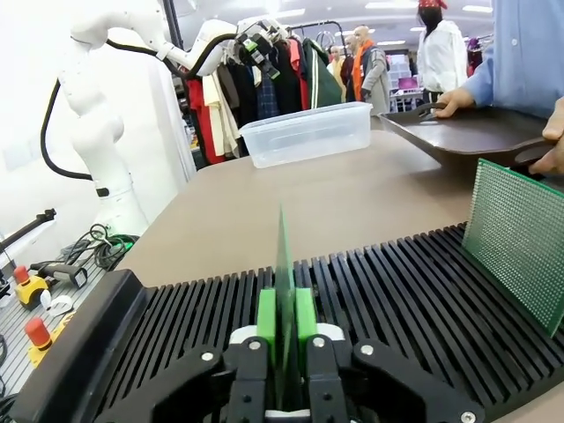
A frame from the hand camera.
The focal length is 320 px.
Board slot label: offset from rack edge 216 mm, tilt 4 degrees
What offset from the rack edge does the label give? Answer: 216 mm
Which has more distance from the camera: point 434,19 or point 276,214? Answer: point 434,19
Of point 268,95 and the black rack at pixel 388,291, which lies nearer to the camera? Answer: the black rack at pixel 388,291
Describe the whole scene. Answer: A gripper holds a thin green board at a black slotted rack, with another green board standing in the rack to the right. Behind it on a brown table is a clear plastic bin, and a person in a blue shirt is holding a dark tray. A white robot arm stands on the left, and clothes and mannequins are in the background.
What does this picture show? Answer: A gripper with green finger pads holds a thin green board over a black slotted rack on a brown table.
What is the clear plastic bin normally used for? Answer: Storing or carrying things
